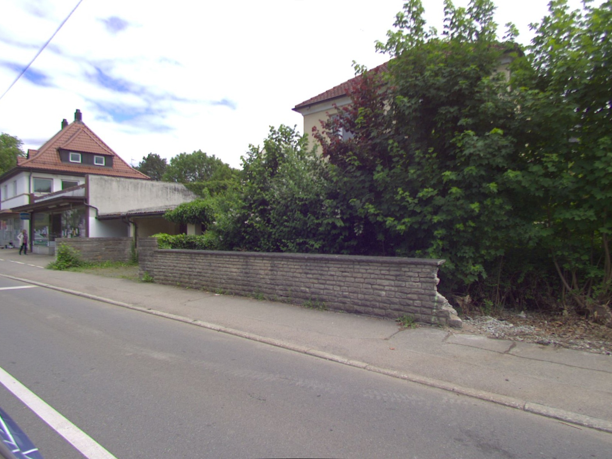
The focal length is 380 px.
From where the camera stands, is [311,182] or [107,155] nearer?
[311,182]

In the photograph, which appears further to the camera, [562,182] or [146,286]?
[146,286]

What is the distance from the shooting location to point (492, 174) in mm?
6492

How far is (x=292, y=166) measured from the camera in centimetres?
958

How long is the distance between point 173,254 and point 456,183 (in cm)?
723

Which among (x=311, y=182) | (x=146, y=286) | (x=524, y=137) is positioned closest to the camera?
(x=524, y=137)

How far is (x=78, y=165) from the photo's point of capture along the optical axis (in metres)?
34.2

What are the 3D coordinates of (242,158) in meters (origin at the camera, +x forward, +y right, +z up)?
(10.23, -1.70, 1.85)

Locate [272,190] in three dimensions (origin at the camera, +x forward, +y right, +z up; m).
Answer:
(9.75, -0.84, 0.97)

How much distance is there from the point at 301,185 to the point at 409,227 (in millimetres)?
2726

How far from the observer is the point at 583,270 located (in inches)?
268

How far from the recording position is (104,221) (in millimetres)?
20894

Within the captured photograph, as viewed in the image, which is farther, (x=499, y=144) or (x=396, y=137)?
(x=396, y=137)

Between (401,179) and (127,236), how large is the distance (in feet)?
62.2

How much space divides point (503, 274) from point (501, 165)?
2017 mm

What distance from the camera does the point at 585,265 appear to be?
6714 mm

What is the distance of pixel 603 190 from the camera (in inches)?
235

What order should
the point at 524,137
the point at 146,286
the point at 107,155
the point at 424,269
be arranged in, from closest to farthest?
the point at 424,269
the point at 524,137
the point at 146,286
the point at 107,155

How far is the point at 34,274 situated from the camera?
46.8 feet

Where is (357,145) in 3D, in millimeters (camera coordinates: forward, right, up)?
(7720, 1032, 1654)

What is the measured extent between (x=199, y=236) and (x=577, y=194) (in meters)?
10.3

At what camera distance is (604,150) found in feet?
20.4

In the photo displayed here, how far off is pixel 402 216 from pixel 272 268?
282cm
